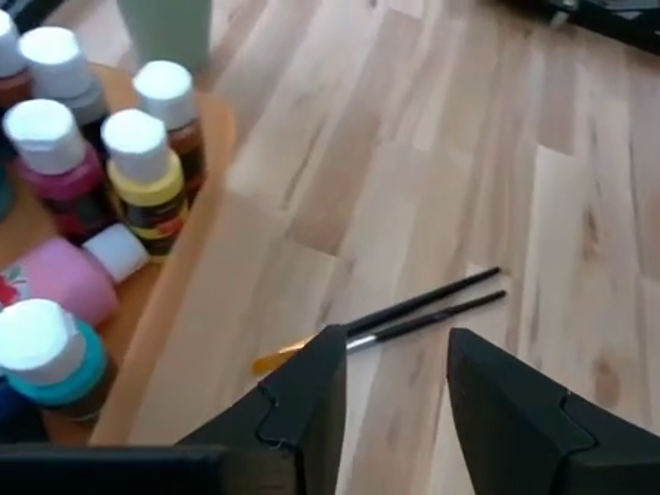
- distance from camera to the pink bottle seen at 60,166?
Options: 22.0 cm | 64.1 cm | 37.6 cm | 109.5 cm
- 22.0 cm
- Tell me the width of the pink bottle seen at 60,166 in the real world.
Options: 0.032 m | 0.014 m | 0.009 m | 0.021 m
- 0.032 m
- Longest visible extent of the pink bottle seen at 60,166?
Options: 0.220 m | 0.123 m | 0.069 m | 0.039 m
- 0.069 m
